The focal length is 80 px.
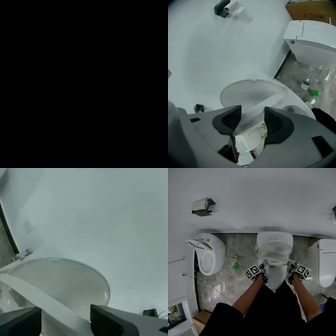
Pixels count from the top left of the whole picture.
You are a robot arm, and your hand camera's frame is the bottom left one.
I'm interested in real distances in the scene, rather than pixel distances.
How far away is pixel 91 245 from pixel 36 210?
0.462 metres

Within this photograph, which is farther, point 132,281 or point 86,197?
point 132,281

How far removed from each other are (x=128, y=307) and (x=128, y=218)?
60.0cm

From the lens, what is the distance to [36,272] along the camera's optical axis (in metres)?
0.241

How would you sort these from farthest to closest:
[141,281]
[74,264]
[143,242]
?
1. [141,281]
2. [143,242]
3. [74,264]

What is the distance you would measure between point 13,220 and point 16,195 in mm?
228

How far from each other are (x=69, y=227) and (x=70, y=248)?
0.430ft

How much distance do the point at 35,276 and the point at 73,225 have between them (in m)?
0.365

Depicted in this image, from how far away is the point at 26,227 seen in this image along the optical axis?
0.591 meters

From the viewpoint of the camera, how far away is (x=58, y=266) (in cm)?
23.7

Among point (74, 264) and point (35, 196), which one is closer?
point (74, 264)

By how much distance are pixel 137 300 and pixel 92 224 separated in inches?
23.01

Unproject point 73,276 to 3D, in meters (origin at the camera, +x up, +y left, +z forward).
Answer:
(-0.073, 0.030, 0.243)

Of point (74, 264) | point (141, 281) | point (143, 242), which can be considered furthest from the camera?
point (141, 281)

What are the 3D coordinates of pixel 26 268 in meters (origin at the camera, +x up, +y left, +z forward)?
(-0.053, 0.190, 0.238)

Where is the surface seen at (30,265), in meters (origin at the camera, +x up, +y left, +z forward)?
(-0.041, 0.170, 0.235)

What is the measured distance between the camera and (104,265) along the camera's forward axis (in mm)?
522

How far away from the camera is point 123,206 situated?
0.415 metres

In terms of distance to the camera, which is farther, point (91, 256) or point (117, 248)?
point (91, 256)

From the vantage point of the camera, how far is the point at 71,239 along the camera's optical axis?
530 mm

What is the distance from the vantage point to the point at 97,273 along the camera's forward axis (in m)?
0.239

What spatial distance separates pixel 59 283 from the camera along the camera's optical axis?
0.248 m

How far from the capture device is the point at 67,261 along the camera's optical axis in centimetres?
23.2
